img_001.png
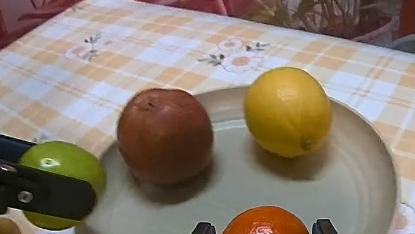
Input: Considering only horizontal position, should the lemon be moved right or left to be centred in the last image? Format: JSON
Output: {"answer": "left"}
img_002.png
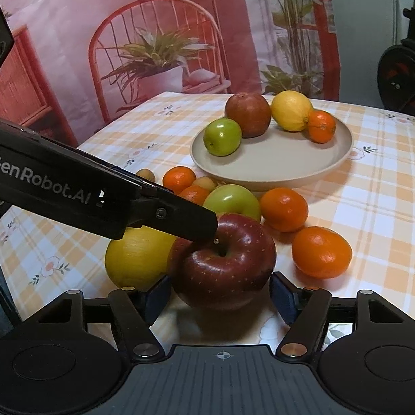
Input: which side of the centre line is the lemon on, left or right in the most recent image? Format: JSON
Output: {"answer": "right"}
